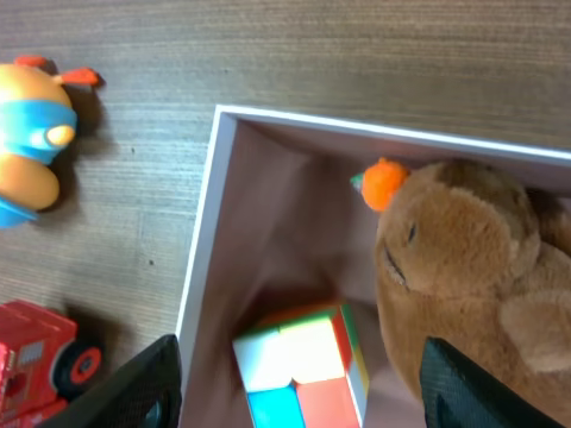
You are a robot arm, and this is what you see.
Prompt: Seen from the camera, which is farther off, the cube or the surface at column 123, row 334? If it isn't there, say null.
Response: the surface at column 123, row 334

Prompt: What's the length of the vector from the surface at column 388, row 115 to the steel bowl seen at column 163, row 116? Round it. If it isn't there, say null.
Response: null

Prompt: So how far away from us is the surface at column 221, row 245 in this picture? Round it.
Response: 0.15 m

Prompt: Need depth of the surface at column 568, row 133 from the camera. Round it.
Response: 0.19 m

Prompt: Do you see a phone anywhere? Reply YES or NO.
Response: NO

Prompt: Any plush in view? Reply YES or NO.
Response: YES

